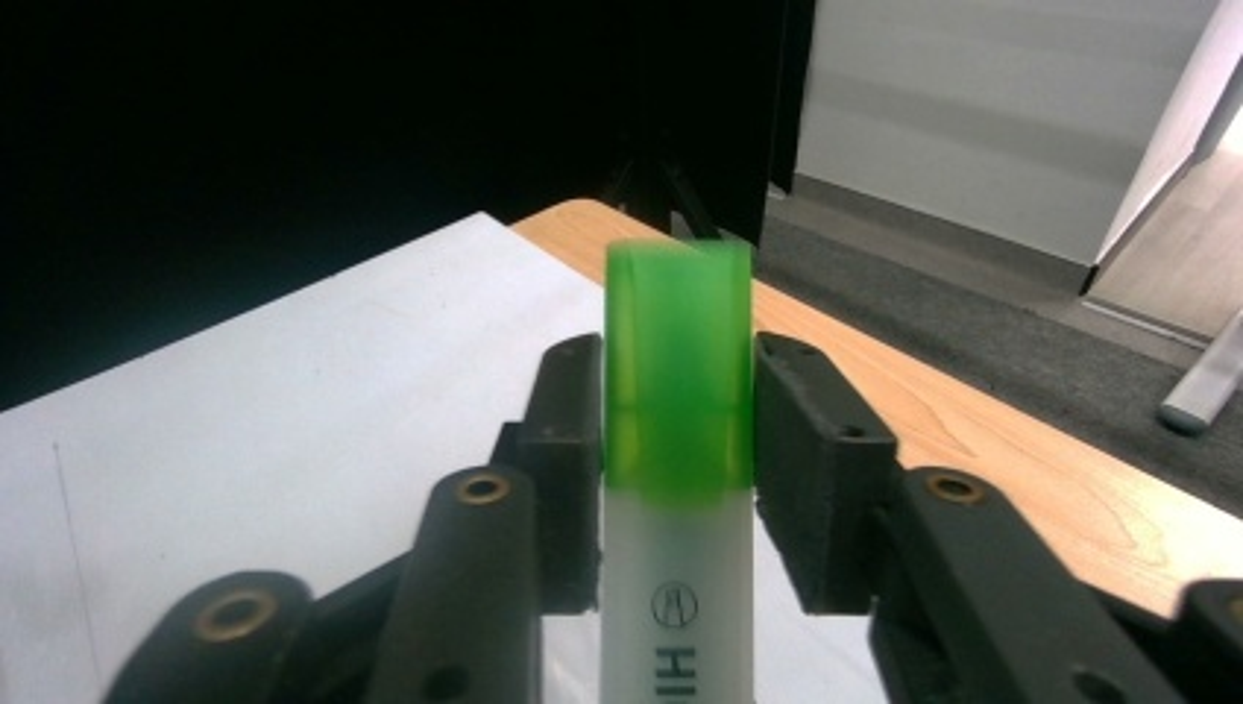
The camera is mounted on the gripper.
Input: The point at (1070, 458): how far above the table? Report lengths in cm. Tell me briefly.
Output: It's 0.0cm up.
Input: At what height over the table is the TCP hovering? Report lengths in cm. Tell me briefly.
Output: I'd estimate 15.3cm.
